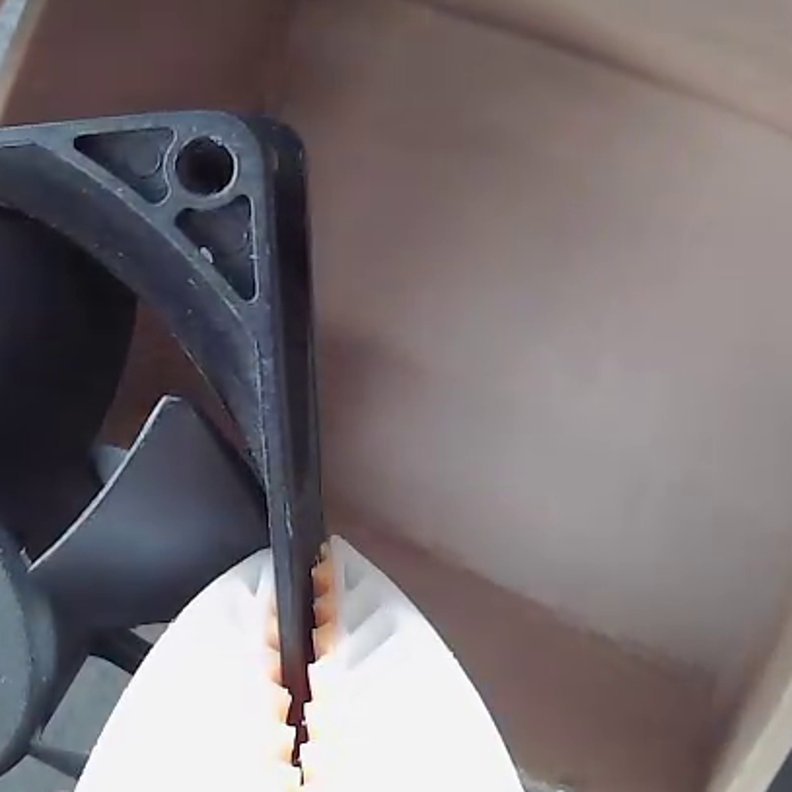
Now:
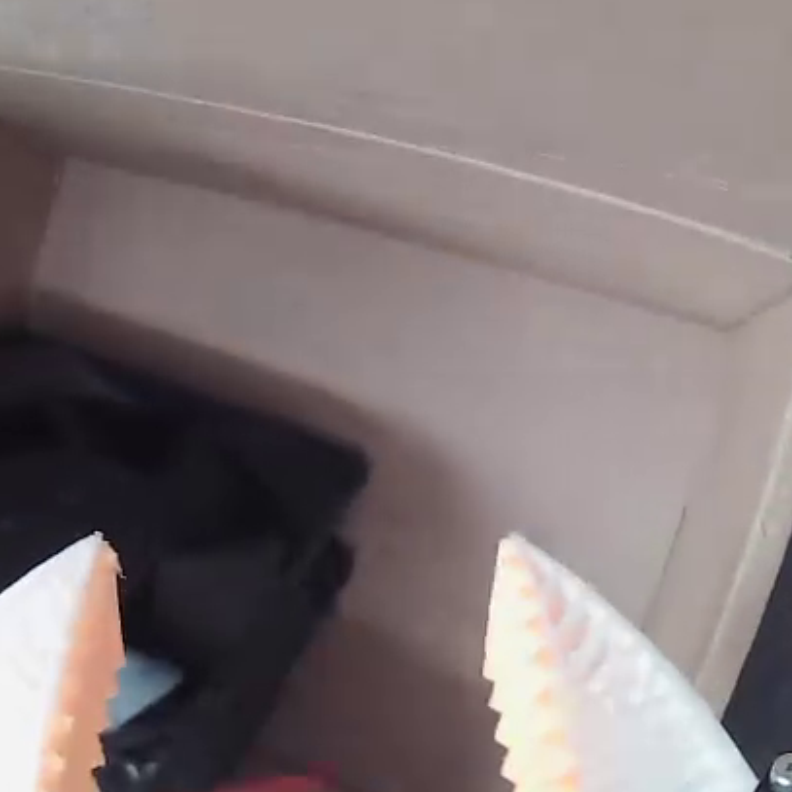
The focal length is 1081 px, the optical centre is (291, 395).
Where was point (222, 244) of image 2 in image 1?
[424, 67]
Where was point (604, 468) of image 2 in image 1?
[781, 277]
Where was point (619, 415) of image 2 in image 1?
out of view
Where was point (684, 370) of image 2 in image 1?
out of view
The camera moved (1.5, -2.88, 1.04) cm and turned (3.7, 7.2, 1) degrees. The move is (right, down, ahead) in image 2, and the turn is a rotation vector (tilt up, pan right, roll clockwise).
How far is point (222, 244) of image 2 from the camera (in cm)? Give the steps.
Match in image 1: (424, 67)
Lens distortion: too large to triangulate
Estimated depth ≈ 24.6 cm
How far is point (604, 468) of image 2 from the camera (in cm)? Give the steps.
Match in image 1: (781, 277)
Lens distortion: too large to triangulate
Estimated depth ≈ 21.8 cm
